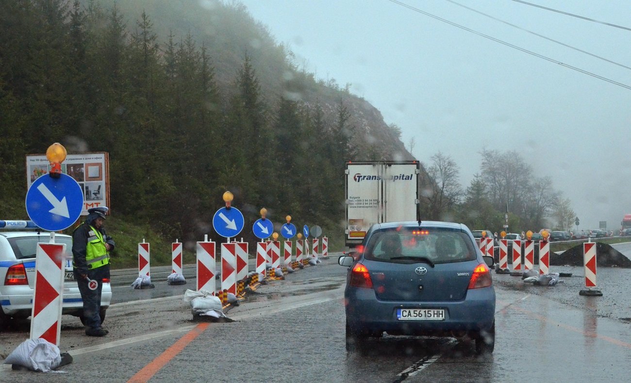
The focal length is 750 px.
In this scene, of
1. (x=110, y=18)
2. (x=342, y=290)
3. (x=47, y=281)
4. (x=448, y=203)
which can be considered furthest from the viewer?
(x=448, y=203)

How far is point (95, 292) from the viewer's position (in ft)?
32.8

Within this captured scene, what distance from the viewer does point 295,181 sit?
237 feet

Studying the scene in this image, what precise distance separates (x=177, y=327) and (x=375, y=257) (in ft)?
12.1

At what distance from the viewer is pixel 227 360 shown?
7.96 meters

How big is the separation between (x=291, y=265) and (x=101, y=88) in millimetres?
20389

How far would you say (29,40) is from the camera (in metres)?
41.0

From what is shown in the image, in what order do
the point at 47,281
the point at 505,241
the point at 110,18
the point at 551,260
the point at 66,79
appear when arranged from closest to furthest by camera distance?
the point at 47,281, the point at 505,241, the point at 551,260, the point at 66,79, the point at 110,18

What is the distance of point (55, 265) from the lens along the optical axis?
7.76 meters

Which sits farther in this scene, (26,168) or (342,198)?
(342,198)

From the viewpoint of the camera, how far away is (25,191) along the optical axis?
1507 inches

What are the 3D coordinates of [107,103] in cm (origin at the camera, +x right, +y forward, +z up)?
(-1258, 4522, 534)

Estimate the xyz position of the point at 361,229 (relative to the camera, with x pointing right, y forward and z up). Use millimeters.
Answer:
(1413, 23031, -1166)

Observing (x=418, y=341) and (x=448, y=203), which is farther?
(x=448, y=203)

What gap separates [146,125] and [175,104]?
581 centimetres

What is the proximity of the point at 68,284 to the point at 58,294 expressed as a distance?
3.36 m

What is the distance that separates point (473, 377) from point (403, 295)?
58.3 inches

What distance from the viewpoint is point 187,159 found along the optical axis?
54.8 m

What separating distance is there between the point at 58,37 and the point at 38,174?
507 inches

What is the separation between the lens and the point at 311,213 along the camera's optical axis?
239ft

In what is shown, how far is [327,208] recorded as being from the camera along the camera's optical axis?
7600cm

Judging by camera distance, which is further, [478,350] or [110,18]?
[110,18]

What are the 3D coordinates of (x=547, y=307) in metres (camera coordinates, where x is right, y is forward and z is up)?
(4.46, 14.35, -2.23)
